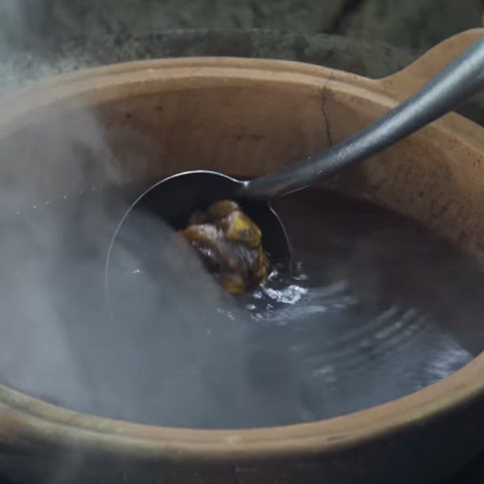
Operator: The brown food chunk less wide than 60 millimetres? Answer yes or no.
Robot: yes
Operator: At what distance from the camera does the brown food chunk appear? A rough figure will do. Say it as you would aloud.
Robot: five hundred ninety-eight millimetres
